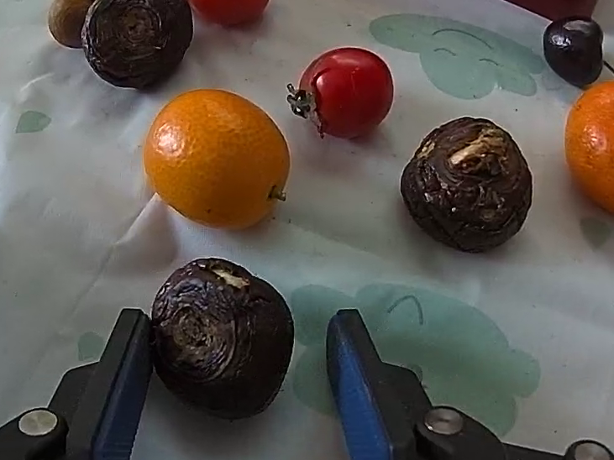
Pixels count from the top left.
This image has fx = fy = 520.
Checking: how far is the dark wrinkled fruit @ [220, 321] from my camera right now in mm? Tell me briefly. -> That's 109 mm.
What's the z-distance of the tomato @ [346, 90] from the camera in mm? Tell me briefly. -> About 144 mm.
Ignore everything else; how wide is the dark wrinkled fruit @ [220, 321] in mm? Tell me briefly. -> My estimate is 34 mm.
